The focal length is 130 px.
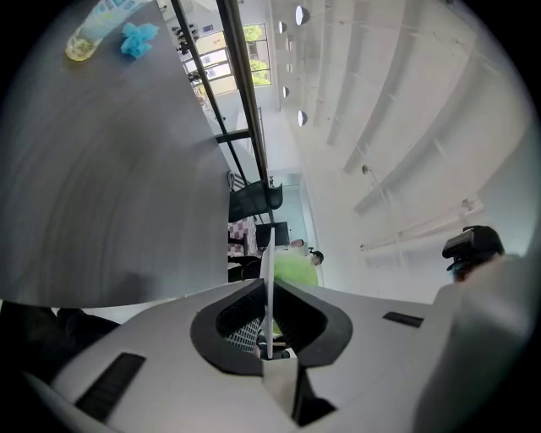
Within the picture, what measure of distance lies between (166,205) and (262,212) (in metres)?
1.052

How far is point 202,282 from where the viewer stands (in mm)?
413

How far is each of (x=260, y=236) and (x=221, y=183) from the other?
1.125m

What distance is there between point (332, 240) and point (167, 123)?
4.309 meters

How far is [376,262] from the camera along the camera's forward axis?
254.0 centimetres

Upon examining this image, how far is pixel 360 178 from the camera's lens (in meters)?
3.024

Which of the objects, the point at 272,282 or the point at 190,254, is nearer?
the point at 272,282

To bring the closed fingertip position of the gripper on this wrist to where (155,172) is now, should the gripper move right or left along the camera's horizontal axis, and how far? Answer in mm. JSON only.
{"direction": "left", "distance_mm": 301}

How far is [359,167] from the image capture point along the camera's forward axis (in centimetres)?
299.2

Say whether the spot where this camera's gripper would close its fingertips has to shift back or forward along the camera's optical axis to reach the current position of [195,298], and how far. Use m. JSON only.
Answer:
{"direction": "back", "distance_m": 0.041}

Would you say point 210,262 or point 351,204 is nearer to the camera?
point 210,262

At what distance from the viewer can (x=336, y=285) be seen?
349.4cm

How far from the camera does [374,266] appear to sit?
258.7 cm

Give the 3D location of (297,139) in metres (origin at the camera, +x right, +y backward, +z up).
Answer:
(1.207, -4.818, 3.211)

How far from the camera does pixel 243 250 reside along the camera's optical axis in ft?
4.246

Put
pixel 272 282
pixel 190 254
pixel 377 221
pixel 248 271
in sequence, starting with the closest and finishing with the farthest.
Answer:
pixel 272 282 < pixel 190 254 < pixel 248 271 < pixel 377 221

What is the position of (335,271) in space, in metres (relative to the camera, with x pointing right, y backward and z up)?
(2.073, -3.578, -1.716)

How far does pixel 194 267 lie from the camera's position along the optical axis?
1.275 ft

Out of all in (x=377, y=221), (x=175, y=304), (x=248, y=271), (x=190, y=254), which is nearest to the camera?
(x=175, y=304)

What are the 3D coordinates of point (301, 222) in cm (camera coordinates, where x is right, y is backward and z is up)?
(120.9, -470.4, -23.8)

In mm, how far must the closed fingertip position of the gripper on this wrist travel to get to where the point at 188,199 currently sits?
426

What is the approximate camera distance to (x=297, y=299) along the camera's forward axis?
0.245ft

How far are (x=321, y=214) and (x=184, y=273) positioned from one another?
4.219 m

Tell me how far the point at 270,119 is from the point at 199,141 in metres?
6.240

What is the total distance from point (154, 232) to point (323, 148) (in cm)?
528.2

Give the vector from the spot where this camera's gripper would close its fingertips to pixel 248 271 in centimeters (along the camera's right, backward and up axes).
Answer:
(-28.4, -148.6, -66.6)

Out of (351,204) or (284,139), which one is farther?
(284,139)
